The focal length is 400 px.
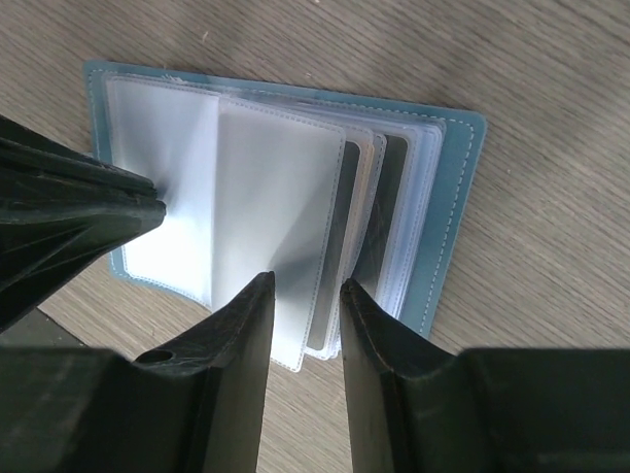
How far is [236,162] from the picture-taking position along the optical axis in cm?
14.7

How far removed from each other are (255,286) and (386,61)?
0.086 metres

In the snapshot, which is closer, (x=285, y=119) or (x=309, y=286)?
(x=285, y=119)

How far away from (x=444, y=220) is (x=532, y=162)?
0.111 ft

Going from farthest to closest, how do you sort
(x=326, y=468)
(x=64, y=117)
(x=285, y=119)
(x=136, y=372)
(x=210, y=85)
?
(x=326, y=468) > (x=64, y=117) > (x=210, y=85) > (x=285, y=119) > (x=136, y=372)

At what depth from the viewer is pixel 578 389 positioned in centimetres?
3.3

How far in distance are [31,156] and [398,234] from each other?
0.119 meters

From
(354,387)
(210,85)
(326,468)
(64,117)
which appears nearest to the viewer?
(354,387)

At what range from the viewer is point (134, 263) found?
0.198 meters

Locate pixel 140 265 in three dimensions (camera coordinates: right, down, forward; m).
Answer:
(-0.086, 0.014, 0.197)

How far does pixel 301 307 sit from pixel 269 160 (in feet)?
0.193

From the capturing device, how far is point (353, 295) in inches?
4.79

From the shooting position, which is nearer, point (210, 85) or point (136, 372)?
point (136, 372)

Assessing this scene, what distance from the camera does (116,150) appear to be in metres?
0.176

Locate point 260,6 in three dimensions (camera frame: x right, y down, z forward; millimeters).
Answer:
(-19, -80, 140)

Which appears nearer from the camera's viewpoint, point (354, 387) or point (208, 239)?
point (354, 387)

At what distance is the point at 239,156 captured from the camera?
14.5 cm

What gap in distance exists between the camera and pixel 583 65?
0.387 ft

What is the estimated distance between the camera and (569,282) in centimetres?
14.1

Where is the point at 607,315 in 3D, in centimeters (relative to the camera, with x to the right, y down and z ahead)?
(10.3, 2.8, 14.1)

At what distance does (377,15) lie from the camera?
0.130 m

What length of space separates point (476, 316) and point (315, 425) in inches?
4.05

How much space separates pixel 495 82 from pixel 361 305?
0.269 feet
